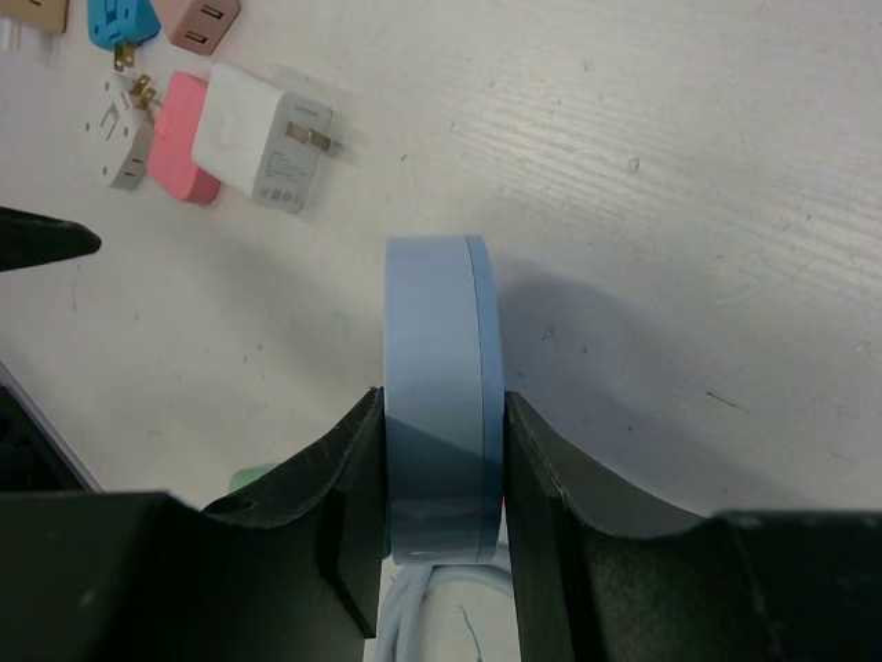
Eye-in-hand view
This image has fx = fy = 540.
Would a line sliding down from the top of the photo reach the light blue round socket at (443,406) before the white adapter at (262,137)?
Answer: no
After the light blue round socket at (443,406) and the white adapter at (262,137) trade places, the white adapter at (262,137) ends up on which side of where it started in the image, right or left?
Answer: right
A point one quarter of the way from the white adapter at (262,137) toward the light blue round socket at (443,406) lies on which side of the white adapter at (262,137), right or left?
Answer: right
